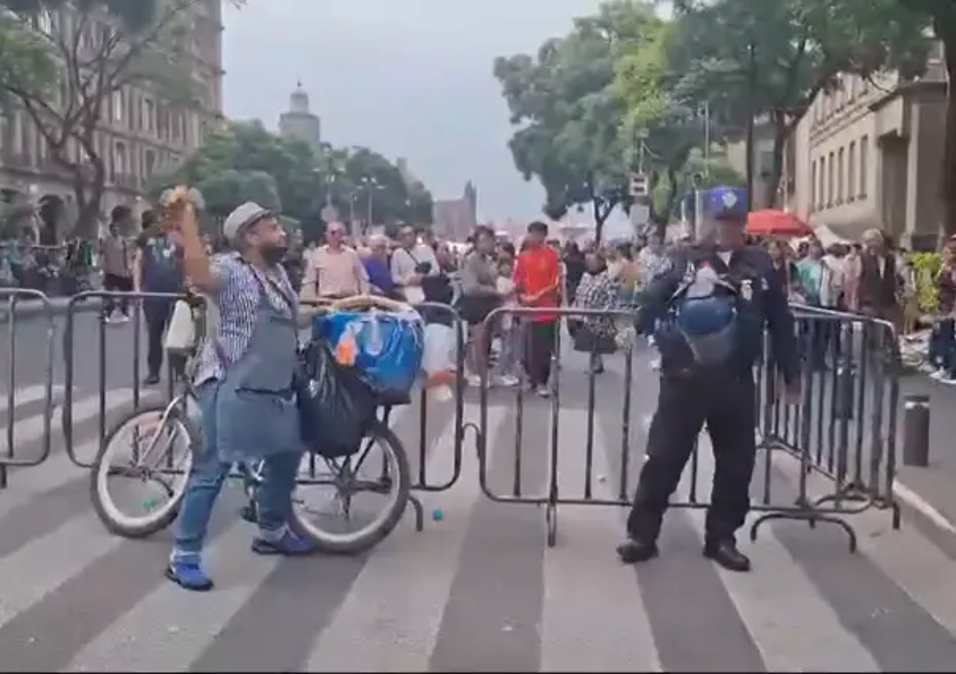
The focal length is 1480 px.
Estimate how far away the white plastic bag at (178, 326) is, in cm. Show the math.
Endpoints: (184, 300), (173, 353)
True span ≈ 30.9 cm
Span in the image = √((184 - 173)² + (353 - 300)²) = 54 px
Depth = focal length · true span / span in the image = 1480 · 30.9 / 54 = 846.9 cm
